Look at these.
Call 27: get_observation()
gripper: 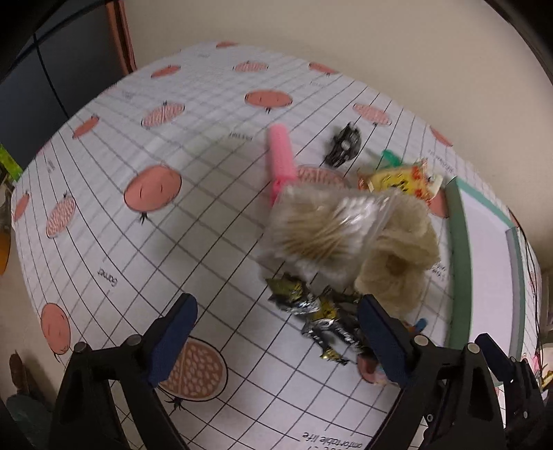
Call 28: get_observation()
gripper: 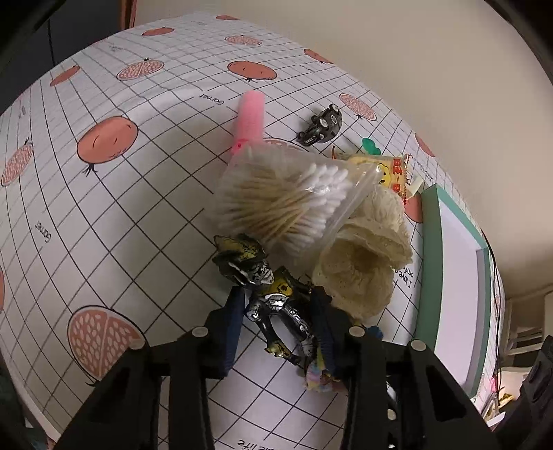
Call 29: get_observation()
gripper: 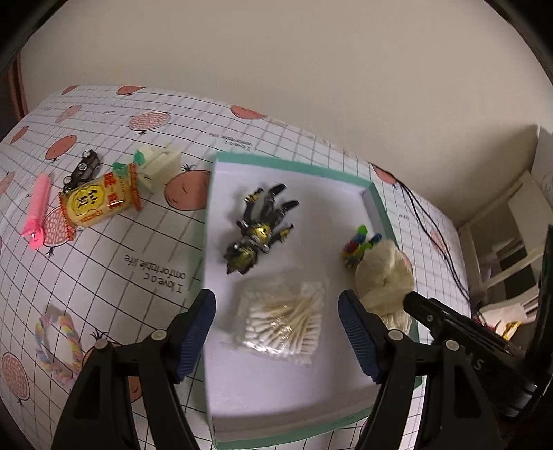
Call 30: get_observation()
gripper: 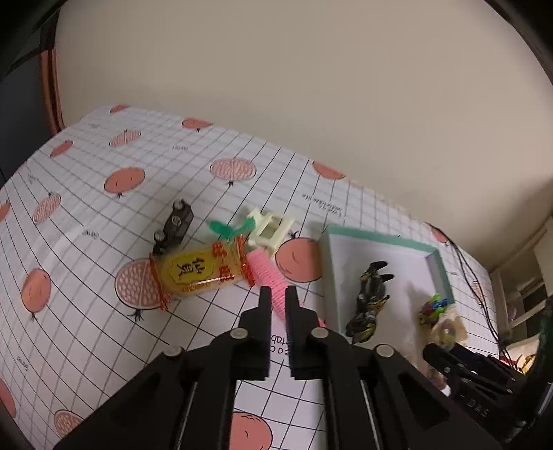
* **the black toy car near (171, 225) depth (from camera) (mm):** 204
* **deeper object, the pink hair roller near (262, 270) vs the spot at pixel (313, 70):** spot at pixel (313, 70)
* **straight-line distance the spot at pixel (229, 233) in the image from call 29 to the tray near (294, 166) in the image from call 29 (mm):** 121
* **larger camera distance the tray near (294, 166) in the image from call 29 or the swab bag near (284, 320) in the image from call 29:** tray
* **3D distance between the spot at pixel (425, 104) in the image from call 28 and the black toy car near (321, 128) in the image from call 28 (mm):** 341
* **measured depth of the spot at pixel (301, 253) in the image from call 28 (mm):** 132
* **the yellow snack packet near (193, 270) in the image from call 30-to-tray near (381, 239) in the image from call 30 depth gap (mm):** 94
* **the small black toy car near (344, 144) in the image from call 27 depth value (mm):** 228
